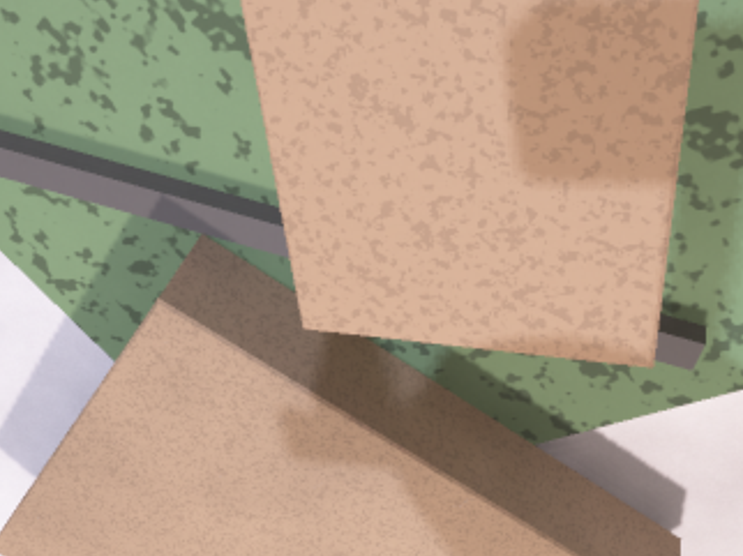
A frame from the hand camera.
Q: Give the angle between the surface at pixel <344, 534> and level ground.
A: ~0 degrees
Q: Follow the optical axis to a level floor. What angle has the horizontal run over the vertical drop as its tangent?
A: ~43 degrees
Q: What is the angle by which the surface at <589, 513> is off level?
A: ~90 degrees
